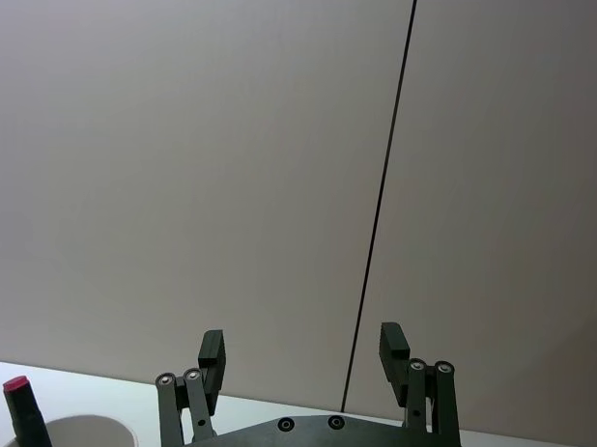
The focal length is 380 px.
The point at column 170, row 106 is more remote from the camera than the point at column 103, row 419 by 0.157 meters.
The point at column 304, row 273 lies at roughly 0.477 meters from the camera.
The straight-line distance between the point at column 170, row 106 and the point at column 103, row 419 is 0.328 meters.
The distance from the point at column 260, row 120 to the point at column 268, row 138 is 0.023 meters.
